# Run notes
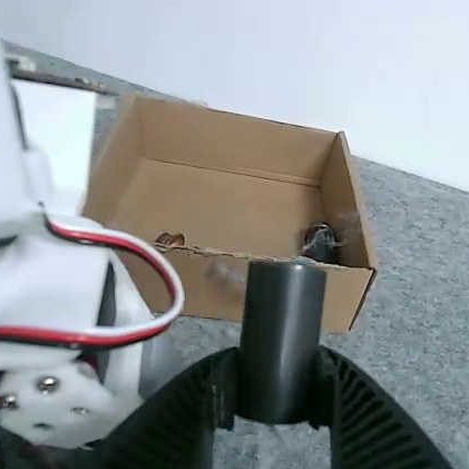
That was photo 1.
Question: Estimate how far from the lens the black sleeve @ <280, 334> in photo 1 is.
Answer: About 12.2 cm.

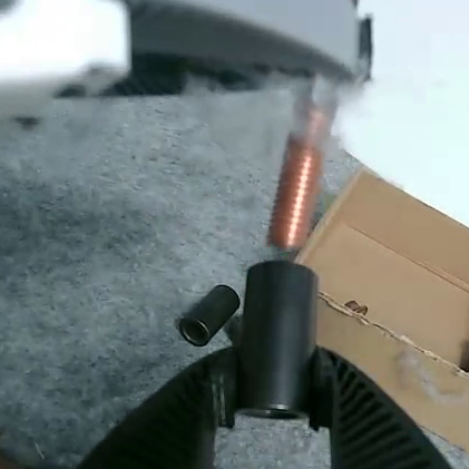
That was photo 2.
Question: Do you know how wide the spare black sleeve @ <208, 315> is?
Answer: About 1.9 cm.

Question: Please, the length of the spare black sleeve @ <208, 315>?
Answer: About 3.7 cm.

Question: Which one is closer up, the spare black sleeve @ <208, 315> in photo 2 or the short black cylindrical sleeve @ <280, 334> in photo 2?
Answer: The short black cylindrical sleeve.

